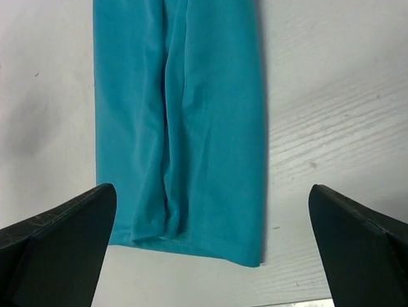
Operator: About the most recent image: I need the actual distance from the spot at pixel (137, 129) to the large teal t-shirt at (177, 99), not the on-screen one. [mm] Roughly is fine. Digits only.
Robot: 56
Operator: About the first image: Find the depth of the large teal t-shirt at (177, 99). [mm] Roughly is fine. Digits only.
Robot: 294
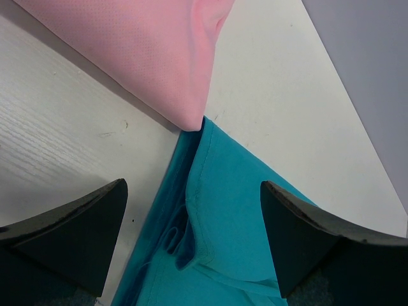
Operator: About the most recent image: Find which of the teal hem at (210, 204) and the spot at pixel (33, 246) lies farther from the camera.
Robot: teal hem at (210, 204)
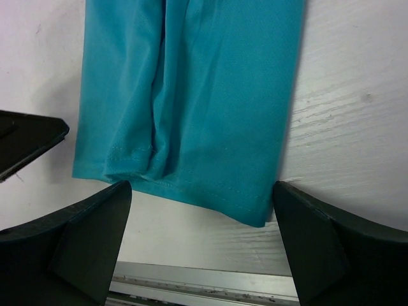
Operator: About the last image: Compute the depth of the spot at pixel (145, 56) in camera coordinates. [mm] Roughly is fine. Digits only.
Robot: 178
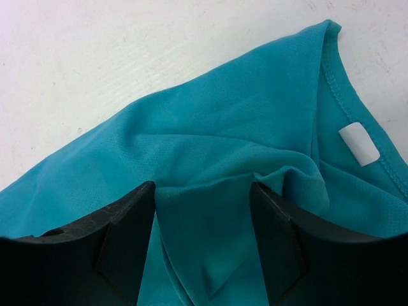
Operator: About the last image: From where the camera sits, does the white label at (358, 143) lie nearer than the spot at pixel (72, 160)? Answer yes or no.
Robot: yes
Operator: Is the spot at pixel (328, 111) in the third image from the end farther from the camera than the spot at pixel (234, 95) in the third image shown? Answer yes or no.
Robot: yes
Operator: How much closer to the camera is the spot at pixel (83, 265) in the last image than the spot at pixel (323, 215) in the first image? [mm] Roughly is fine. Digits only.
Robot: 65
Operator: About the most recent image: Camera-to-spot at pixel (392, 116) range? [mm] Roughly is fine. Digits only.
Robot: 155
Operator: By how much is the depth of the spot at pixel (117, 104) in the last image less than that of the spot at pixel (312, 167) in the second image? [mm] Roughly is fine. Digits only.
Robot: 153
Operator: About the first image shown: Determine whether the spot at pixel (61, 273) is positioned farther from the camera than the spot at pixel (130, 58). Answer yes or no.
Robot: no
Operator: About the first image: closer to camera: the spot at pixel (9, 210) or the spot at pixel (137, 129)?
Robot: spot at pixel (137, 129)
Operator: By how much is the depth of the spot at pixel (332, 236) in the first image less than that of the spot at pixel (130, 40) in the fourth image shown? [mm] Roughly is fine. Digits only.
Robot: 94
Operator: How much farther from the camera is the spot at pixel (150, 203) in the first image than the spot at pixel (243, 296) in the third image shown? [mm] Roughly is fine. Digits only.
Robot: 120
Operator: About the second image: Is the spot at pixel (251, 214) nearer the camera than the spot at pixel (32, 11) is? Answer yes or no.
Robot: no
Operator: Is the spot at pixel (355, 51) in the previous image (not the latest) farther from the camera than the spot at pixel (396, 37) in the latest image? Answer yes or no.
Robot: no
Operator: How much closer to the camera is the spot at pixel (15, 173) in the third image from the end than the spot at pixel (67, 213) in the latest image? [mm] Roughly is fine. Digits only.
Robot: 40
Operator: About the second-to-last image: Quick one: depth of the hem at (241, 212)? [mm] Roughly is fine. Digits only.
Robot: 154
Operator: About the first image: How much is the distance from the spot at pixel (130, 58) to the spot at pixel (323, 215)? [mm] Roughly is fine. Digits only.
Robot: 266
